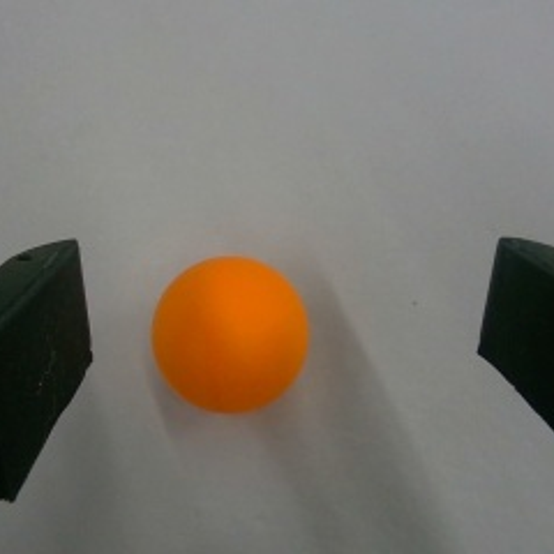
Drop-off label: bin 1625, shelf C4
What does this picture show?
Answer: An orange ball rests on a plain grey-white surface between two dark gripper fingers.
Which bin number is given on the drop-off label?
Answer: The label gives bin 1625.
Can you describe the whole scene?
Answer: A smooth, matte orange ball sits on a plain, pale grey surface, with soft shadows falling around it. The dark fingers of a gripper reach in from the left and right edges, and the ball is closer to the left one.
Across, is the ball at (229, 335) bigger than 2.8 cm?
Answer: yes
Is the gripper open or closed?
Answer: It is open.
